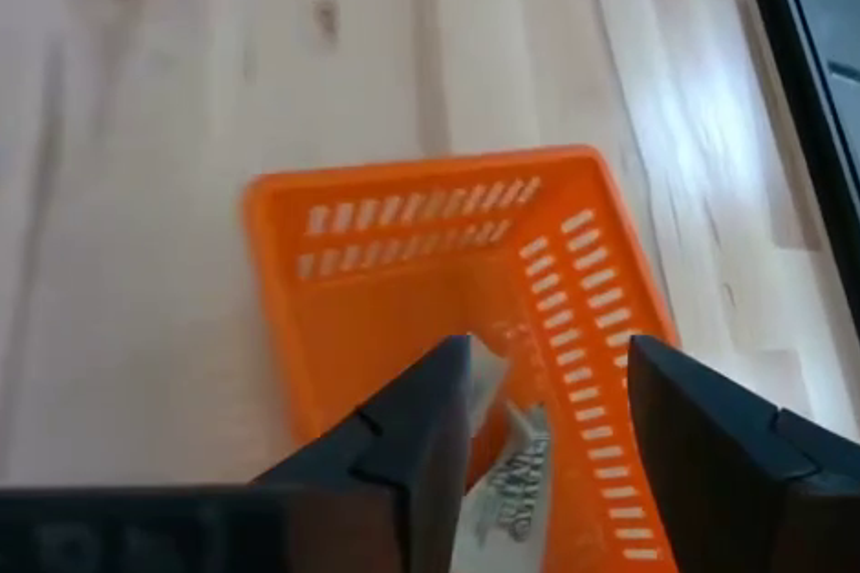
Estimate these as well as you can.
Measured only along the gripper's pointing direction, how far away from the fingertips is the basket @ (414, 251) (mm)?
~93 mm

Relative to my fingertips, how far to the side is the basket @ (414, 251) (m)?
left: 0.041 m

